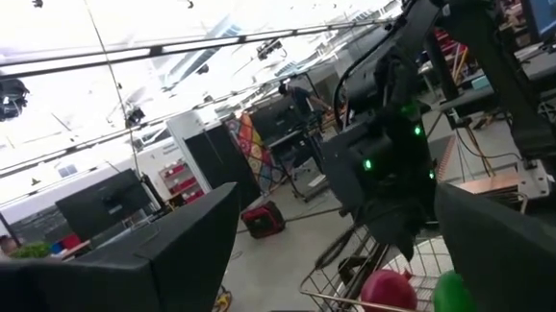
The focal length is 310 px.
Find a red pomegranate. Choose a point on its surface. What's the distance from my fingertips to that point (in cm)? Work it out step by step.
Where the fingertips would meet: at (339, 196), depth: about 11.0 cm
Red pomegranate: at (388, 289), depth: about 44.8 cm
Ahead = object depth - fingertip depth = 44.8 - 11.0 = 33.8 cm
Right of the fingertips: about 10.2 cm
Down from the fingertips: about 19.4 cm
Total distance = sqrt(ahead^2 + right^2 + down^2) = sqrt(33.8^2 + 10.2^2 + 19.4^2) = 40.3 cm
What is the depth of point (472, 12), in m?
0.46
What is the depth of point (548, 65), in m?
0.85
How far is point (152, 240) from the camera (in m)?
0.07
